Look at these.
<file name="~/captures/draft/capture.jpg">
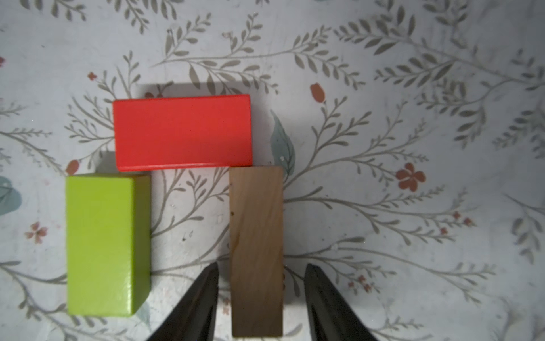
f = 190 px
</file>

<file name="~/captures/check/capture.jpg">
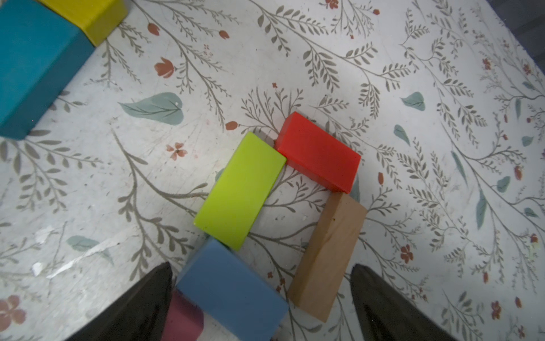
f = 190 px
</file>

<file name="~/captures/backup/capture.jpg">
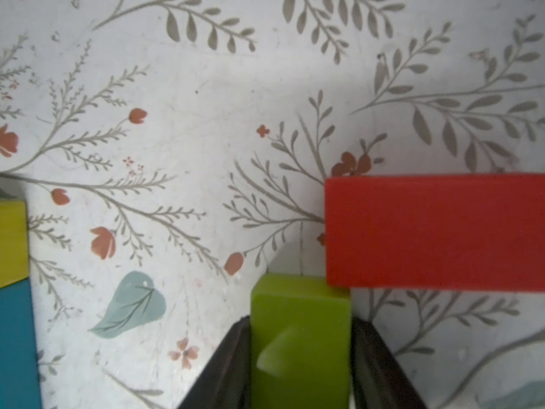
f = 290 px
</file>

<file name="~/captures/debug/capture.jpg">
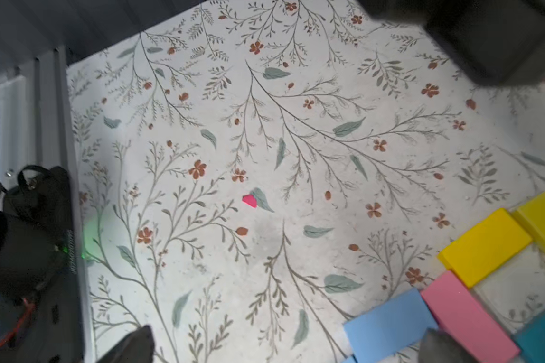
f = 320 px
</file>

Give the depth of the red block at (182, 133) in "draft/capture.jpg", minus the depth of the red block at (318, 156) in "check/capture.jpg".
-4.7 cm
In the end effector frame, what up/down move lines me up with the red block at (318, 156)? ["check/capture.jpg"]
up by 3.6 cm
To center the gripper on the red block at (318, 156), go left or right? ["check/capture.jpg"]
right
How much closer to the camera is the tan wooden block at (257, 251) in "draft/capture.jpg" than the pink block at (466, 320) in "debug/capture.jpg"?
13.5 cm
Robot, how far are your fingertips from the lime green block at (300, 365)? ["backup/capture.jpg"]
around 1.1 cm
